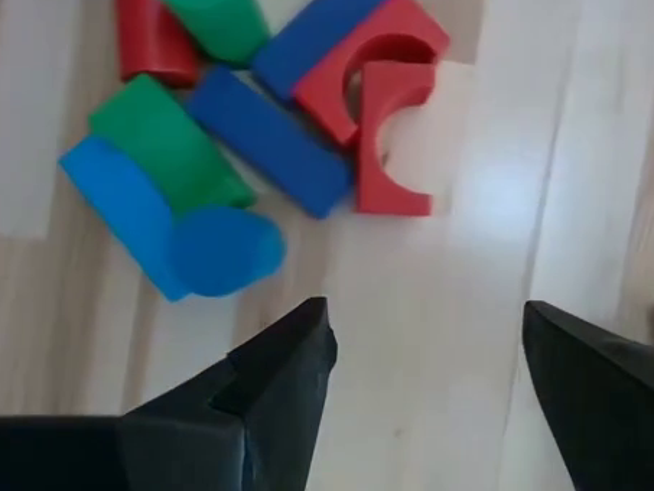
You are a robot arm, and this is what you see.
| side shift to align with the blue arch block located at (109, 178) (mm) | left 126 |
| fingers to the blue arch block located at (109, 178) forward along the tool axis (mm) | 93 |
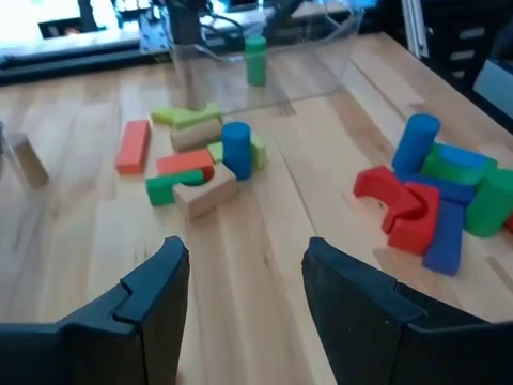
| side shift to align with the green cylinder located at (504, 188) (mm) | right 225 |
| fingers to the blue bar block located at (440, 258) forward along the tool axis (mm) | 157 |
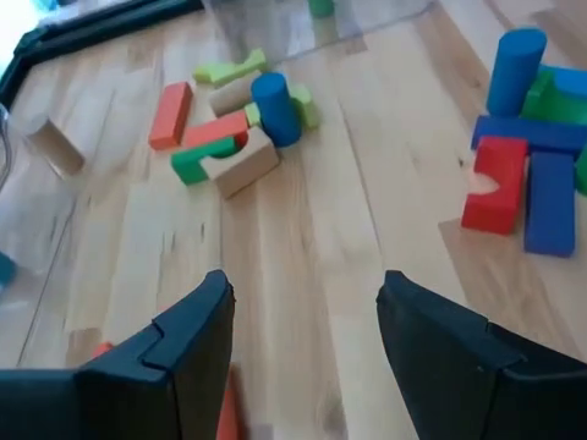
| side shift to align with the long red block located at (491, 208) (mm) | right 131 |
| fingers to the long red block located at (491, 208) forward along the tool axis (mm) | 142 |
